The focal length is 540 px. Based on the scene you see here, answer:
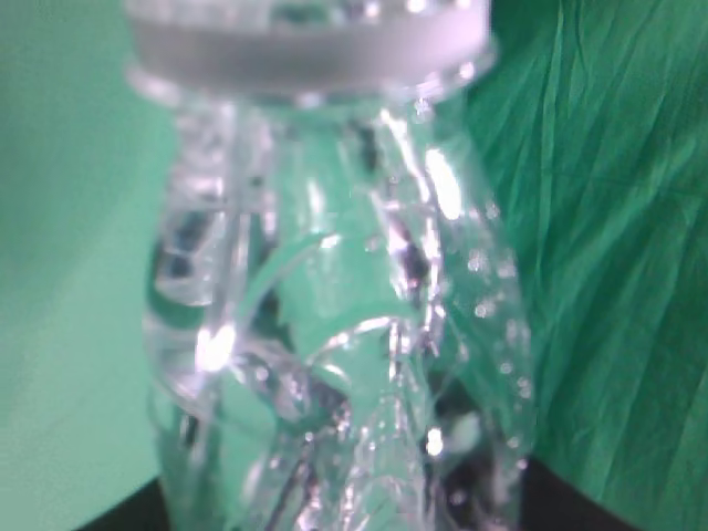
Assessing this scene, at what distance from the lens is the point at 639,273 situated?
1.178 ft

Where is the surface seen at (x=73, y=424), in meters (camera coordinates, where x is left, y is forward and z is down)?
(0.098, 0.190, 0.062)

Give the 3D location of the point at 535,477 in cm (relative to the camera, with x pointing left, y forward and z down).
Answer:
(-2.6, 7.8, 3.3)

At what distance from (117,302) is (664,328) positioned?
328 mm

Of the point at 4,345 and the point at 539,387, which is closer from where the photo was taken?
the point at 4,345

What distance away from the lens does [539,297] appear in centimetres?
38.7

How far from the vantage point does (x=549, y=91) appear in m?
0.371

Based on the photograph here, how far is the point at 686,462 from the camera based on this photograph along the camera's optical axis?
0.353 metres

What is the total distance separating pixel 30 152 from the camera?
0.155 meters

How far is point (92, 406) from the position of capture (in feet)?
0.641

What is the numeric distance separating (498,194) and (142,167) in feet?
0.886

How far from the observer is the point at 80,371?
188 mm

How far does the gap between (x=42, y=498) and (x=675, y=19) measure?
1.342 ft

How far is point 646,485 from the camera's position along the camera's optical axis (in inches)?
14.37

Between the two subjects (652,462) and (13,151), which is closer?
(13,151)

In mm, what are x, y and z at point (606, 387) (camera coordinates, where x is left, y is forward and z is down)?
(-171, 373, 96)

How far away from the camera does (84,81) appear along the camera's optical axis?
6.41 inches

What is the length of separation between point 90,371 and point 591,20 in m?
0.353

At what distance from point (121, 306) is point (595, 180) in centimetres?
30.5

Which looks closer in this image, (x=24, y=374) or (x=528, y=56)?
(x=24, y=374)

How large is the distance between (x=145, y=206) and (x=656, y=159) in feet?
1.022
